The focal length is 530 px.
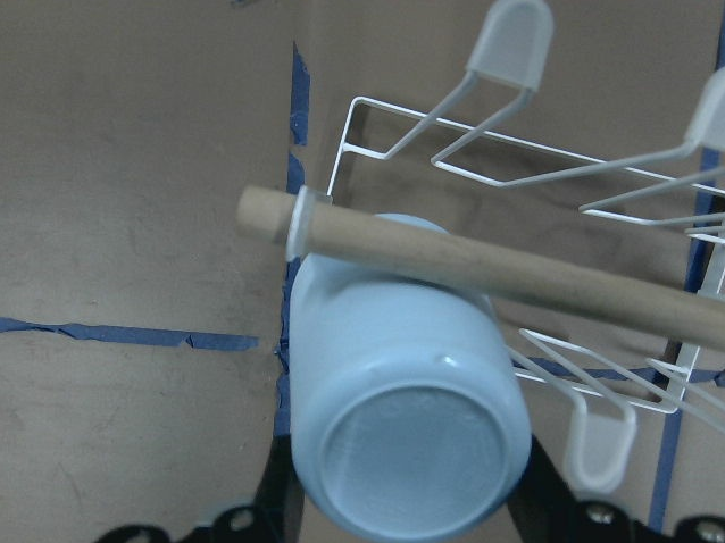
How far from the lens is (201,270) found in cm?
31.0

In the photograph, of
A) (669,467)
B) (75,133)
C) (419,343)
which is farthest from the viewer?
(669,467)

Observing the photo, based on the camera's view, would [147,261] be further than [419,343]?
Yes

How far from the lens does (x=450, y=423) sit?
0.119 metres

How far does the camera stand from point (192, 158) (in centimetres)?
30.1

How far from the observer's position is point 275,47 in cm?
29.2

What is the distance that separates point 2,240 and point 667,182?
387 millimetres

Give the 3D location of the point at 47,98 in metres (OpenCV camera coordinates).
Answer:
(-0.178, -0.098, 0.297)

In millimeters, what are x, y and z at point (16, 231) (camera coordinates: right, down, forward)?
(-202, -24, 307)

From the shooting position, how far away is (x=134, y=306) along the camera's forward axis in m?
0.313

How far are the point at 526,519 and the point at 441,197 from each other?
0.199 m

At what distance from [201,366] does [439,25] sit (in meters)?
0.240

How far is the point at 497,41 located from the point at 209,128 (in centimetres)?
20.0

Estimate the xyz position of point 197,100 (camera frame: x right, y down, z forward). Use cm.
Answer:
(-9.3, -9.6, 29.6)

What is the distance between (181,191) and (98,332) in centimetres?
9.9

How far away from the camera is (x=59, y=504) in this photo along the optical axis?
13.01 inches

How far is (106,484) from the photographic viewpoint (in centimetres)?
32.8

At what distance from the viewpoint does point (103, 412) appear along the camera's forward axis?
322 millimetres

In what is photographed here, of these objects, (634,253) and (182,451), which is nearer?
(634,253)

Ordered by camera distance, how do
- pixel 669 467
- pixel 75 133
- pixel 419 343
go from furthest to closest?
pixel 669 467, pixel 75 133, pixel 419 343

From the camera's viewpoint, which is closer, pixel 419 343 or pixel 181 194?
pixel 419 343

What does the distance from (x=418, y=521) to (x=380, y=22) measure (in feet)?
0.840

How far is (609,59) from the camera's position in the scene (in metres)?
0.290
